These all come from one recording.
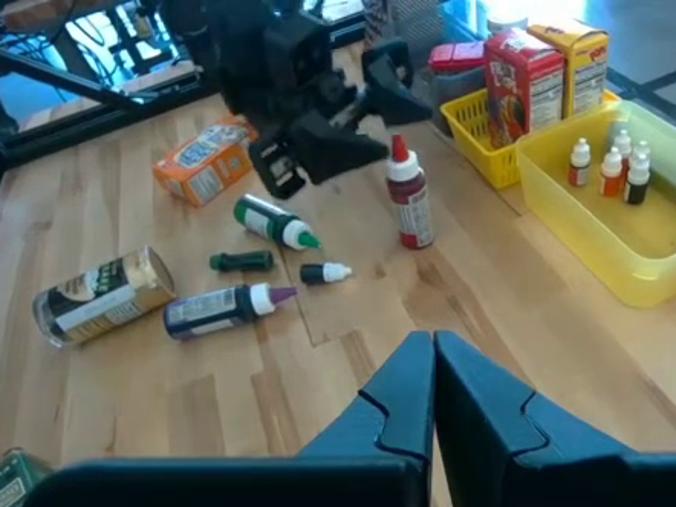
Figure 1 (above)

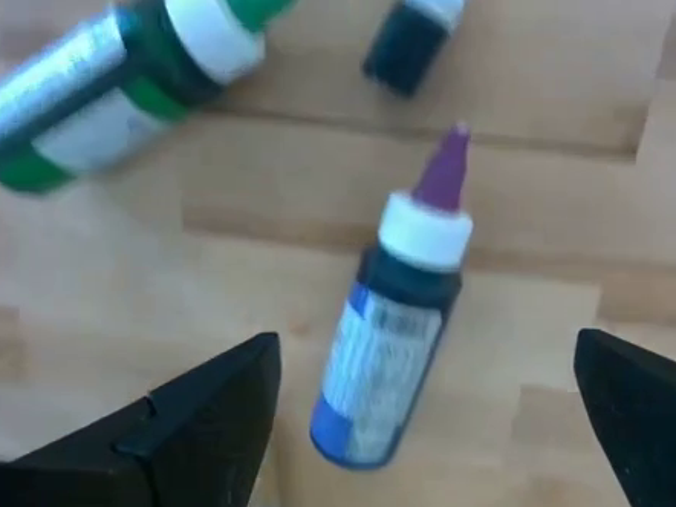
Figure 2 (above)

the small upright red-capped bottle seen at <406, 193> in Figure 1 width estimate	3 cm
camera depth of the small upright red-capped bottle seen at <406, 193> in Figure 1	43 cm
